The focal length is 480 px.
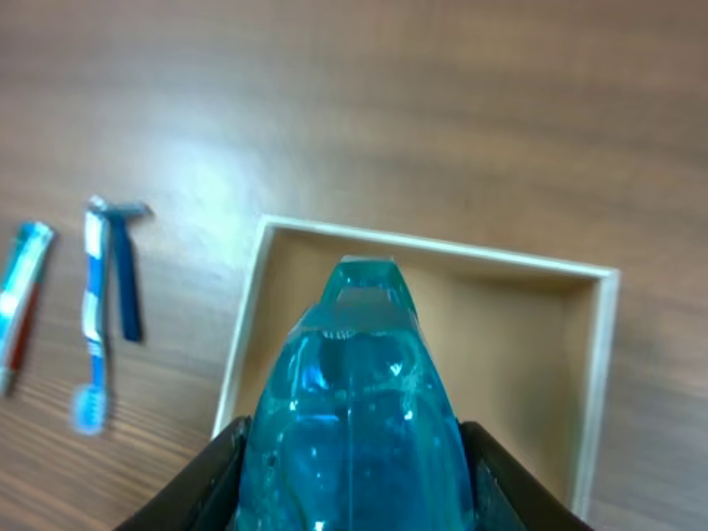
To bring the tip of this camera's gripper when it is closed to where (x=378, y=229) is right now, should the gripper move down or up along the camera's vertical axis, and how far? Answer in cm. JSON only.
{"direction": "up", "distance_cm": 6.2}

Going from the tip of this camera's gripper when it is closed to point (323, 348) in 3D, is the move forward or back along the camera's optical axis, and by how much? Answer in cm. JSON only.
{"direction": "back", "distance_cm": 1.8}

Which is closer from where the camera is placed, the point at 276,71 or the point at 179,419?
the point at 179,419

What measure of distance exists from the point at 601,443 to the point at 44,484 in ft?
1.390

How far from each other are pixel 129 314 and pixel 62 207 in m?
0.122

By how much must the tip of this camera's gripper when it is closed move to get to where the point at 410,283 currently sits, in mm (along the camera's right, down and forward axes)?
(39, -21, 253)

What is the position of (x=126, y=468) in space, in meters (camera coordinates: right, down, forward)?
(-0.178, 0.158, 0.376)

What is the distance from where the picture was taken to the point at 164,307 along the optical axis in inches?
15.29

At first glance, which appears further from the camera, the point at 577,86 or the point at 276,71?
the point at 276,71

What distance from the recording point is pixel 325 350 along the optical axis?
0.077 metres

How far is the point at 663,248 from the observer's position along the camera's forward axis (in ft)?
1.048

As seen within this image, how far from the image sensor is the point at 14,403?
1.327ft

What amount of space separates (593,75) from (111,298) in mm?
416

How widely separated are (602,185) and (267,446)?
0.333m

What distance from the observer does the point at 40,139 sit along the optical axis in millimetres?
439

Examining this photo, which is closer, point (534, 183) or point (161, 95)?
point (534, 183)

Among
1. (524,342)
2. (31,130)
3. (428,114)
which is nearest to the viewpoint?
(524,342)

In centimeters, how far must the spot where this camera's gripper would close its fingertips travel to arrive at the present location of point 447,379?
25.2

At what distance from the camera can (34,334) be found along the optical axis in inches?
16.15

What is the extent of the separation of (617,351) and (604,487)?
89 millimetres

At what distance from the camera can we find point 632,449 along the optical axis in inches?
12.05

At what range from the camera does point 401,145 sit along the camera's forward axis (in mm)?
368

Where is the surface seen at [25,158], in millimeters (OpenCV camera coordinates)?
(-299, -98, 439)

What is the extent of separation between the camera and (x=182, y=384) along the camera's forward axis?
0.376m

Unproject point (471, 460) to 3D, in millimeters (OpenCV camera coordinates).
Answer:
(20, 33, 79)

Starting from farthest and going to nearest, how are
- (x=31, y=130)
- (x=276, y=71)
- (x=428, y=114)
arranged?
(x=31, y=130) > (x=276, y=71) > (x=428, y=114)

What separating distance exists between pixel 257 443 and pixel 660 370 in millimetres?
322
